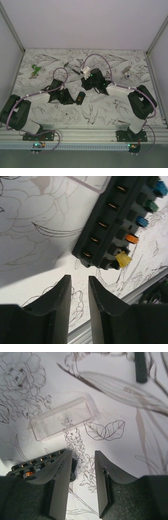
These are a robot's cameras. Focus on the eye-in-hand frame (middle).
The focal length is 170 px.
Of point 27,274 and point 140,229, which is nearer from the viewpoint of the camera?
point 27,274

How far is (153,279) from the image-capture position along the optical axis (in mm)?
451

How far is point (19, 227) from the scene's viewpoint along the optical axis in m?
0.109

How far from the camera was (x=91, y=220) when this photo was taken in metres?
0.147

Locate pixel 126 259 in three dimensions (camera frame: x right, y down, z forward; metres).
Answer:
(0.041, 0.000, 0.163)

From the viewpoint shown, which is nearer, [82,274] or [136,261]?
[82,274]

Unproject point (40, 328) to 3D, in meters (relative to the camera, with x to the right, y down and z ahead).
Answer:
(-0.013, 0.020, 0.049)

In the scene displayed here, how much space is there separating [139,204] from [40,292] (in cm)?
12.0

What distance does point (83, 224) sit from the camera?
0.147 metres

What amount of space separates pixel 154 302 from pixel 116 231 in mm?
436

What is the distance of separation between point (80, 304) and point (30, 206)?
0.162 m

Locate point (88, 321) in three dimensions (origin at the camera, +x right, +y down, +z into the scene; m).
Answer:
(0.009, 0.111, 0.300)

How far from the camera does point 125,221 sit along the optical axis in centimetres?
14.2

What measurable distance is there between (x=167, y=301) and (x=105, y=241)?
0.423m

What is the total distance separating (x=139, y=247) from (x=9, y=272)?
0.204 meters

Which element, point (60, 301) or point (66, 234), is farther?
point (66, 234)

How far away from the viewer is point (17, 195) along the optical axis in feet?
0.315

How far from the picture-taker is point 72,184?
0.117 metres

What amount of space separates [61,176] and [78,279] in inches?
4.54

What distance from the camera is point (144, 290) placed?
43.7cm

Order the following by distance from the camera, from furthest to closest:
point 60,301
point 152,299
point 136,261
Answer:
1. point 152,299
2. point 136,261
3. point 60,301

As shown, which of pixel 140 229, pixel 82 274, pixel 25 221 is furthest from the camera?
pixel 140 229

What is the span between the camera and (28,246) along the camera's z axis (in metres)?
0.121
